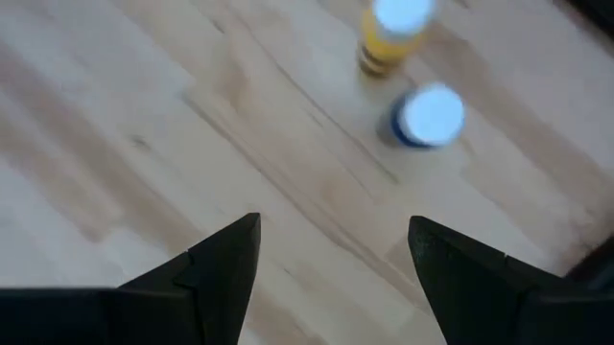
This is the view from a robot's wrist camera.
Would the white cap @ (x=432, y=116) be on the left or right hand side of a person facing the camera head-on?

Left

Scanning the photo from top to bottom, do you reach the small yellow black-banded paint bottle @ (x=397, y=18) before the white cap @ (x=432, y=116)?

Yes

